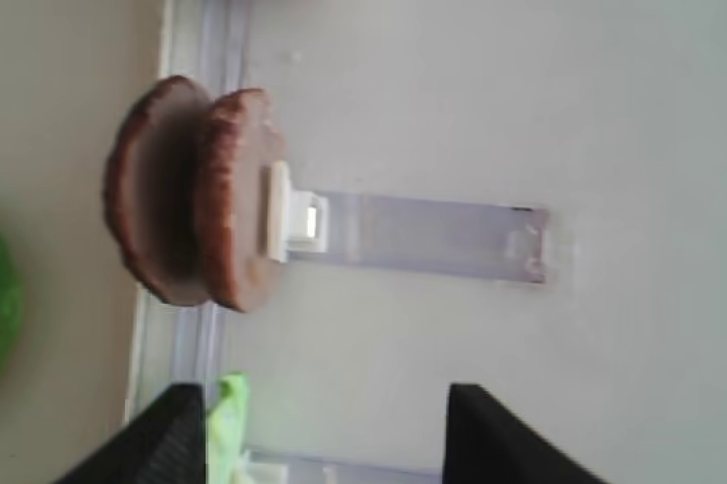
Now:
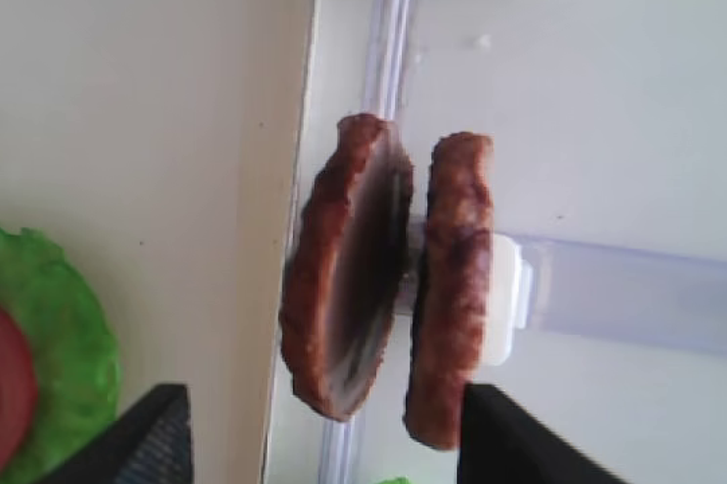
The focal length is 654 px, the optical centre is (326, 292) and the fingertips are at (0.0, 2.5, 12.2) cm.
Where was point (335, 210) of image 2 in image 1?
[136, 118]
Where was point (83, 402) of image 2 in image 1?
out of view
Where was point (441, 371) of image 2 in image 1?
[207, 220]
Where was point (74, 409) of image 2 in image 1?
out of view
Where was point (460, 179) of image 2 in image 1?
[223, 100]
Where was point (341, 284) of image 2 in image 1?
[143, 172]
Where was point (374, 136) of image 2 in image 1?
[175, 81]
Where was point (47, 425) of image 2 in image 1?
out of view
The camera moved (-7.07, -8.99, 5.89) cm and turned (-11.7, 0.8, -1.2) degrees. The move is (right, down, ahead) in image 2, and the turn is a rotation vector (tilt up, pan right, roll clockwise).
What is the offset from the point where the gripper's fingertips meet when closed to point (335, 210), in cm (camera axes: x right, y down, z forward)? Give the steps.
Match in image 1: (136, 118)
Lens distortion: small
With the camera's turn undone = (136, 118) rotated by (11.7, -0.8, 1.2) degrees = (116, -41)
Shift in y = -41 - 210 = -251 px
Pixels from centre = -41 - 292 = -333 px
Depth = (focal length * move down - pixels from centre * move ahead) / shift = (654 * (-8.99) - (-333) * 5.89) / (-251) = (-5879.46 - (-1961.37)) / (-251) = -3918.09 / (-251) = 15.6 cm
Right of the camera = (x - centre x) * depth / focal length = (335 - 326) * 15.6 / 654 = 0.2 cm
Down from the camera = (y - centre y) * depth / focal length = (210 - 292) * 15.6 / 654 = -2.0 cm
Offset = (right, down, depth) - fingertips = (0.2, -2.0, 15.6) - (0.0, 2.5, 12.2) = (0.2, -4.5, 3.4) cm
Is that point where the fingertips would close? no
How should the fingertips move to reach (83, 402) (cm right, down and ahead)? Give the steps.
Match in image 1: out of view, so can't triangulate
Depth by eye ≈ 24.5 cm
Right of the camera = (x - centre x) * depth / focal length = (83 - 326) * 24.5 / 654 = -9.1 cm
Down from the camera = (y - centre y) * depth / focal length = (402 - 292) * 24.5 / 654 = 4.1 cm
Offset = (right, down, depth) - fingertips = (-9.1, 4.1, 24.5) - (0.0, 2.5, 12.2) = (-9.1, 1.6, 12.3) cm
Is that point where the fingertips would close? no
